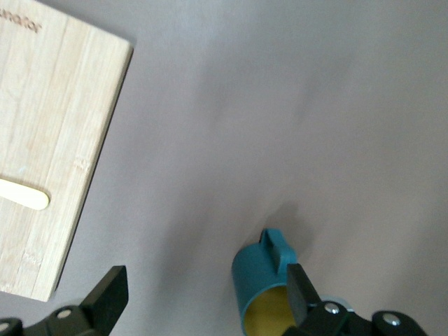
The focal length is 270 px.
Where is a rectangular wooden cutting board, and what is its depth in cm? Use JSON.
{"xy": [63, 66], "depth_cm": 27.7}
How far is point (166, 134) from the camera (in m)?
0.32
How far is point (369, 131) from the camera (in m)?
0.34
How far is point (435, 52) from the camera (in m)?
0.33
